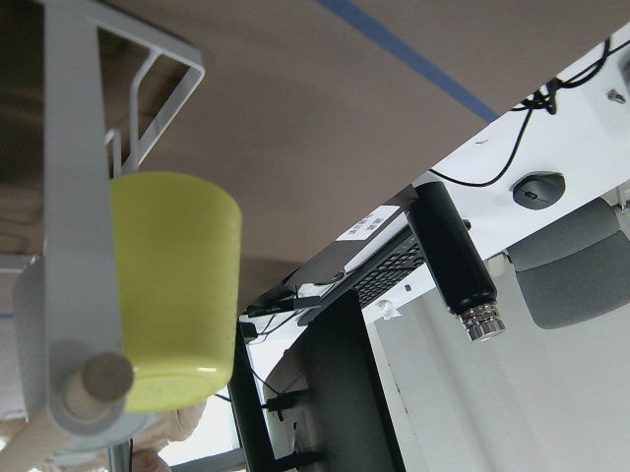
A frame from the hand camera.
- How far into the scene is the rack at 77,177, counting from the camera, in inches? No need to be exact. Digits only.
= 6
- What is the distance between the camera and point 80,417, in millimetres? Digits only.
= 118
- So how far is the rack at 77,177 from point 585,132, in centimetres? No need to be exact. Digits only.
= 71
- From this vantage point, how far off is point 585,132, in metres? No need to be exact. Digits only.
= 0.67
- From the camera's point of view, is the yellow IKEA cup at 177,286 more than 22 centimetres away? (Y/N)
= N
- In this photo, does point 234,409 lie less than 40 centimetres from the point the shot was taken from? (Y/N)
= N
